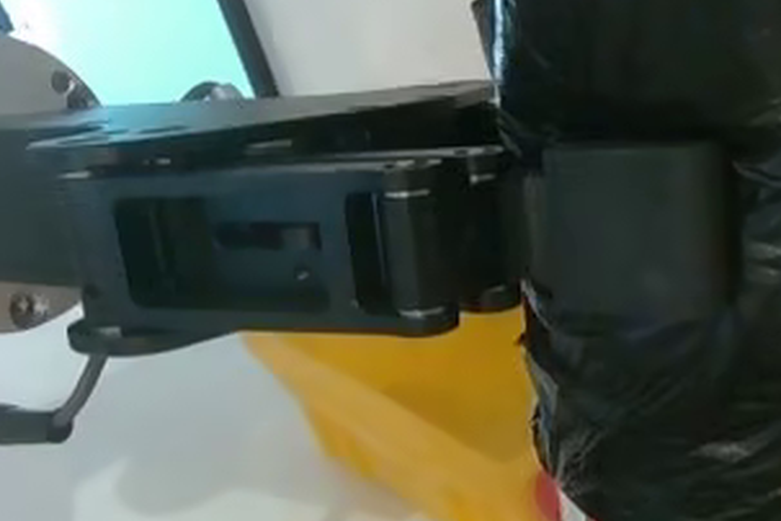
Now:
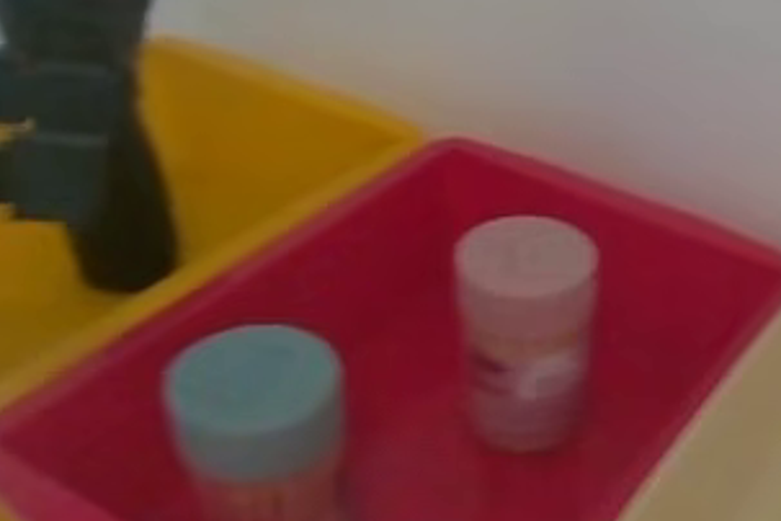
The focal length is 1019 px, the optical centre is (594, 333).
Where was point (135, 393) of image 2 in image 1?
hidden
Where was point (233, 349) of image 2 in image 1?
hidden
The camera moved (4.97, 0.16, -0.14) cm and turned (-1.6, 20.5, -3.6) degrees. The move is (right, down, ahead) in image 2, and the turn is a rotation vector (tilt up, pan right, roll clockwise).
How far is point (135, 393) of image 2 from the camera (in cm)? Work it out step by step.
In image 1: hidden, so can't triangulate
Estimated depth: about 32.3 cm
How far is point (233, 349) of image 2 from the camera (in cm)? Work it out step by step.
In image 1: hidden, so can't triangulate
Estimated depth: about 29.6 cm
